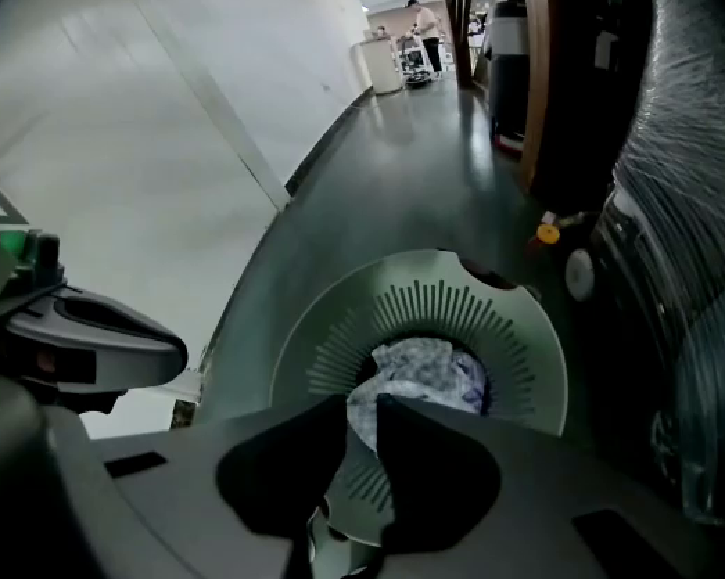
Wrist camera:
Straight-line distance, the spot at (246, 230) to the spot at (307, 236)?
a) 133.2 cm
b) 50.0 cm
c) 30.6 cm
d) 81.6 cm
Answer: c)
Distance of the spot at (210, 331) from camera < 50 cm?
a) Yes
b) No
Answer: b)
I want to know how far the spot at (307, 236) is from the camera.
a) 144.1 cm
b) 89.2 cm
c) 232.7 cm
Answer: b)
